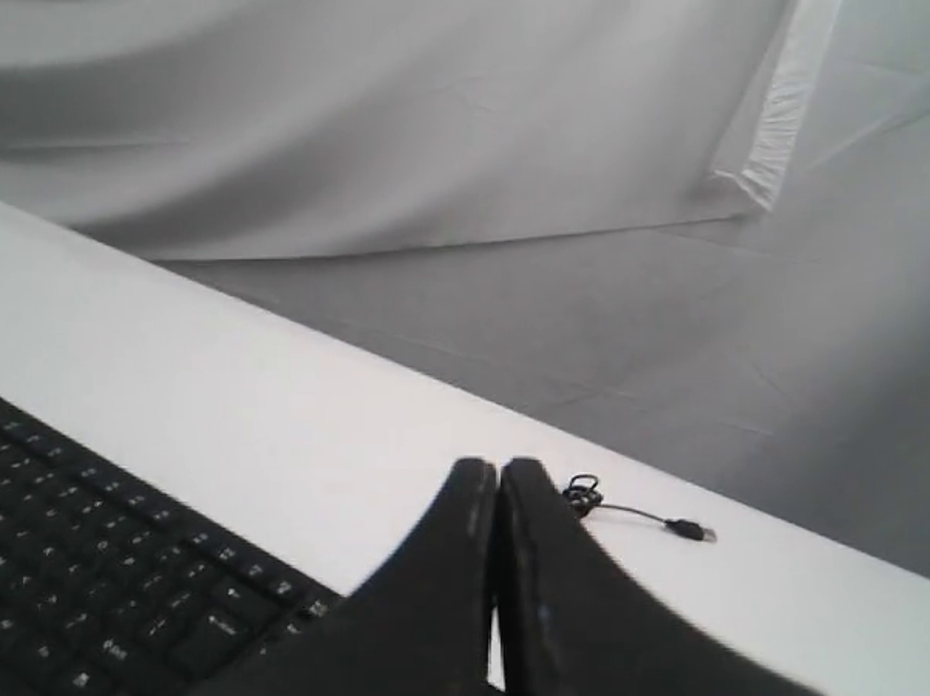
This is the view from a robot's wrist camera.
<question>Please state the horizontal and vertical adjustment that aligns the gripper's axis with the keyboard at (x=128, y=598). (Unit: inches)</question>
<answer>left: 6.8 in and down: 6.9 in</answer>
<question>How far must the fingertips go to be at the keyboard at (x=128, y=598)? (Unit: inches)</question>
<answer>~12.6 in</answer>
